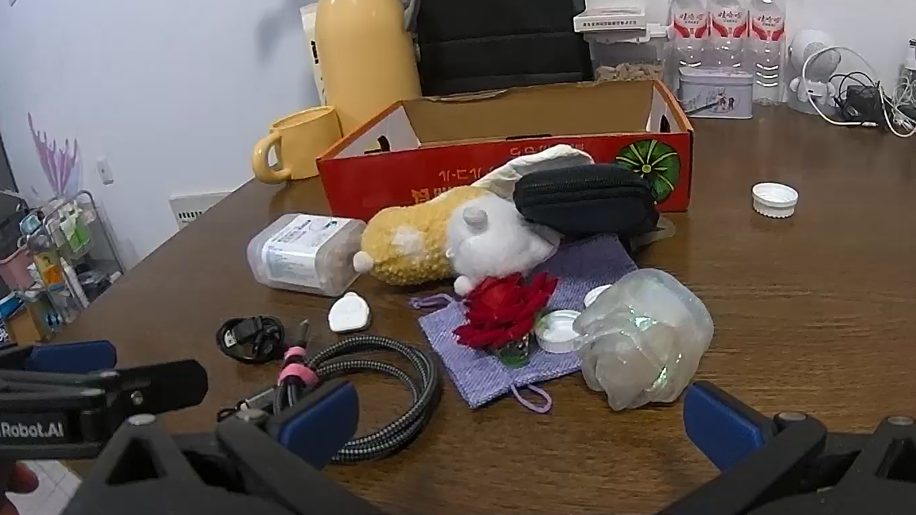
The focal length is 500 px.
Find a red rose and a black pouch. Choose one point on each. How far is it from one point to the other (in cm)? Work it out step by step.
Red rose: pixel (501, 307), depth ≈ 25.6 cm
Black pouch: pixel (602, 197), depth ≈ 25.7 cm
Difference in the image plane ≈ 7.7 cm
Depth difference = 25.7 − 25.6 = 0.1 cm
Total distance = √(difference in the image plane² + depth difference²) = √(7.7² + 0.1²) = 7.7 cm
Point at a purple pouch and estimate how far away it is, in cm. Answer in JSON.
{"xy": [587, 264], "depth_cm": 31.4}
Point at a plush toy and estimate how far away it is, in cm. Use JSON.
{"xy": [471, 234], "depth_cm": 27.4}
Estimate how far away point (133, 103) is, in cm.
105.6
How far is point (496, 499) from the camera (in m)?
0.196
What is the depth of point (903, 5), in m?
0.555
